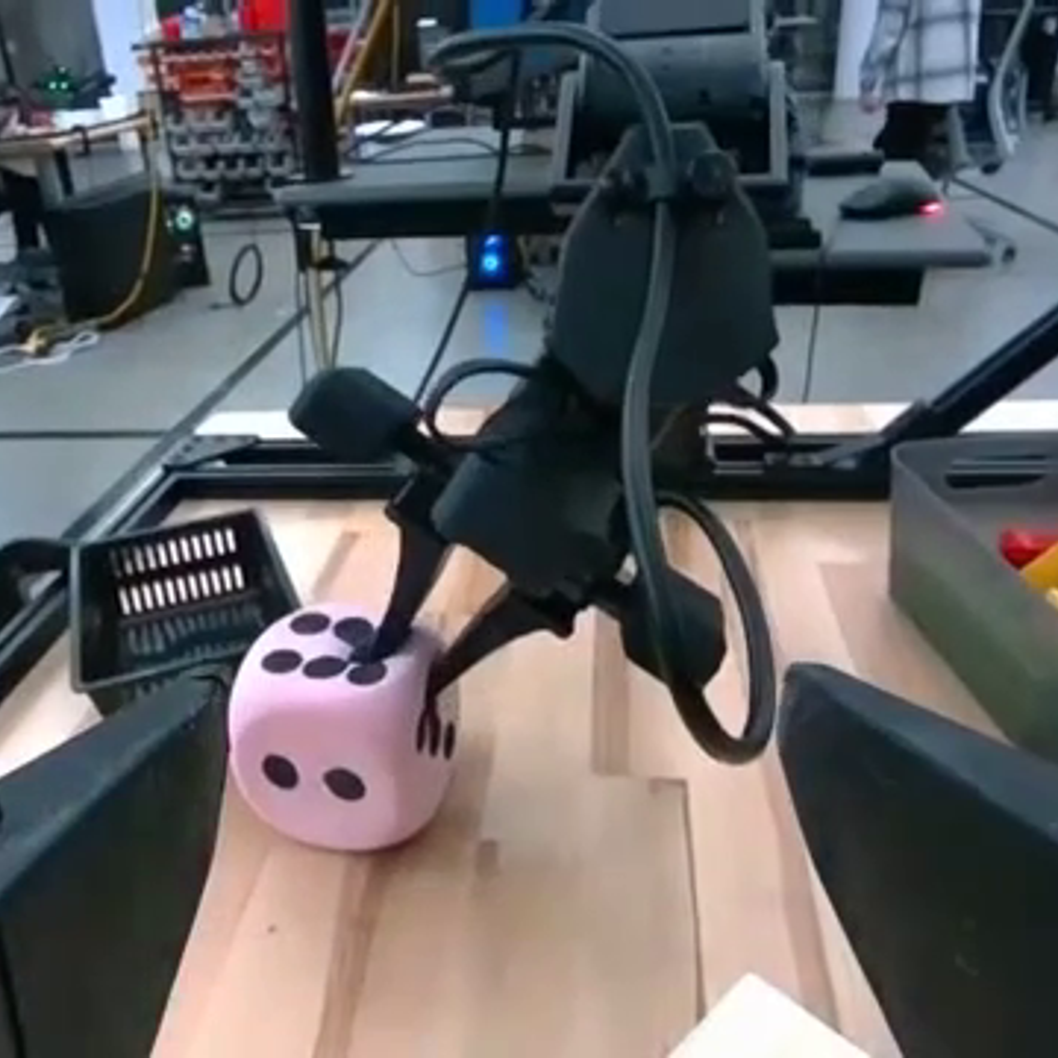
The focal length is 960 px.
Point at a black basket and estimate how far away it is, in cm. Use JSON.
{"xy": [183, 589], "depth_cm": 57.2}
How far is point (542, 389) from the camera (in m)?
0.315
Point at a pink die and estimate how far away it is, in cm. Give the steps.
Position in the image: (339, 753)
Opposite edges: (342, 606), (342, 847)
Size in pixels = 847 - 606 = 241 px
Actual size ~ 10.1 cm
Distance = focal length * actual size / size in pixels = 960 * 10.1 / 241 = 40.2 cm
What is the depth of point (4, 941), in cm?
6.1
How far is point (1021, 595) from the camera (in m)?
0.406
